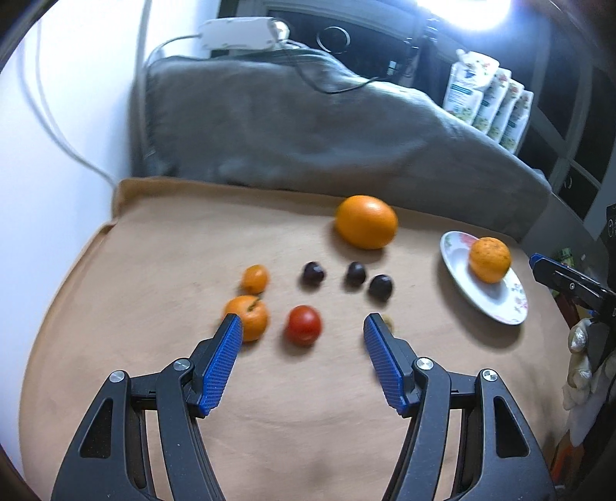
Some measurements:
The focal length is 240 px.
The red tomato at (302,325) is at a depth of 18 cm.
The estimated width of the red tomato at (302,325) is 3 cm.
